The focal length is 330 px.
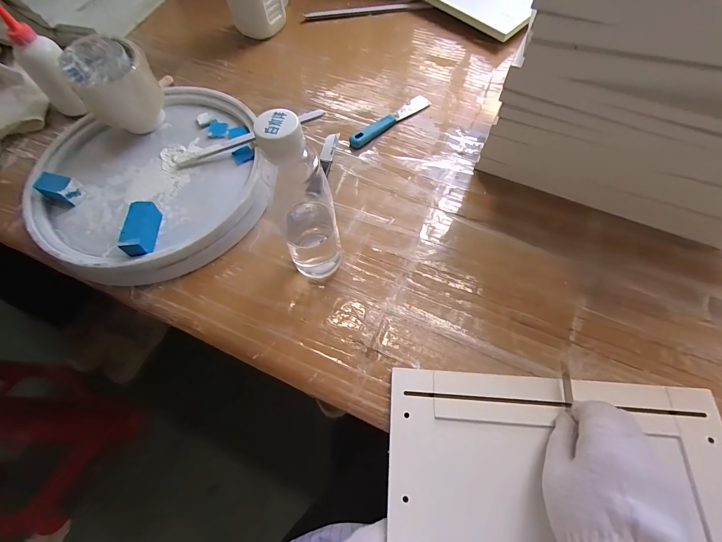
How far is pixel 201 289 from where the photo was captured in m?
0.37

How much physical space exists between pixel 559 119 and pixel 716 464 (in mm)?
338

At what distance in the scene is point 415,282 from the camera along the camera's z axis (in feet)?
1.22

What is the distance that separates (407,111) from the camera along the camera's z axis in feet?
1.62

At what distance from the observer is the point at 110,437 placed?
1.02 meters

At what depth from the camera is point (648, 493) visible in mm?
214

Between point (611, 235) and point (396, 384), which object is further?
point (611, 235)

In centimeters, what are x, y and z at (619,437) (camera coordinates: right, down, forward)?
(18.1, 11.6, 23.1)

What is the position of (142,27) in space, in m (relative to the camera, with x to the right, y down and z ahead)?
(-0.419, -0.466, 0.631)

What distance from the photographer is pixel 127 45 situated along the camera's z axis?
1.311 feet

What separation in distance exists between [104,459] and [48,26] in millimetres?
1122

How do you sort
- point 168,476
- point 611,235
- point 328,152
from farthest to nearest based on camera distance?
point 168,476
point 328,152
point 611,235

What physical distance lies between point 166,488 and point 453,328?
48.40 inches

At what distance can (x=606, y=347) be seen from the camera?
33.3 centimetres

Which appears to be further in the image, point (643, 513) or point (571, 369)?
point (571, 369)

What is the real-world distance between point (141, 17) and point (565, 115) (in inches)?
30.23

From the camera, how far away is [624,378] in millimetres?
319

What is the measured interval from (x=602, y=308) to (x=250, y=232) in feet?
1.32

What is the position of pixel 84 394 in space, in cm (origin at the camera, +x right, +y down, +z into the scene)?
(-87.8, 39.3, 104.6)

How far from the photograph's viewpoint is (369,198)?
42.7cm

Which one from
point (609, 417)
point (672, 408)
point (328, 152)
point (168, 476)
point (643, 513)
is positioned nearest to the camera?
point (643, 513)

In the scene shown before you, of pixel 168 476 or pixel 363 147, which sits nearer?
pixel 363 147

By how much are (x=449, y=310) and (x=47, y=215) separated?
47.9 cm
